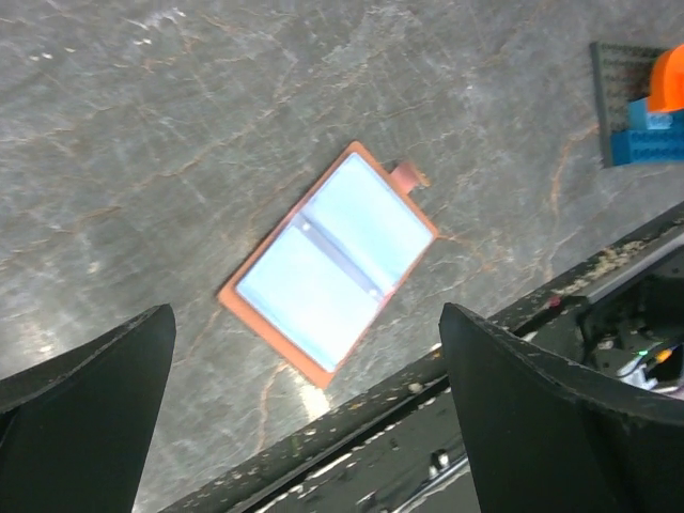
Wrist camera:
Question: how far away is the point at x=612, y=258 from the camera in this shot
(a) 0.307 meters
(b) 0.495 meters
(c) 0.797 meters
(d) 0.191 meters
Answer: (b) 0.495 meters

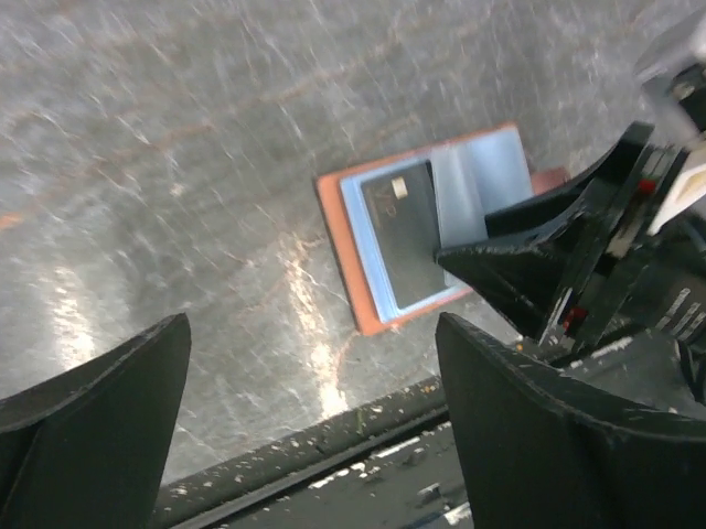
Question: how far away is the point at x=4, y=77 from the camera in this shot
(a) 0.349 meters
(b) 0.147 meters
(c) 0.226 meters
(d) 0.095 meters
Answer: (c) 0.226 meters

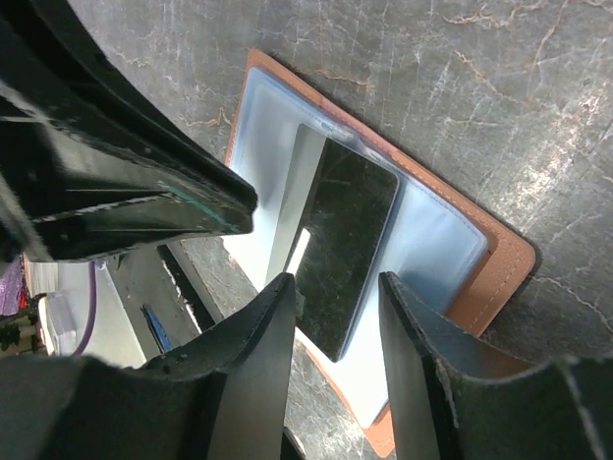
Question: how far away is the point at x=240, y=252 from the camera in this shot
(a) 0.231 meters
(b) 0.118 meters
Answer: (a) 0.231 meters

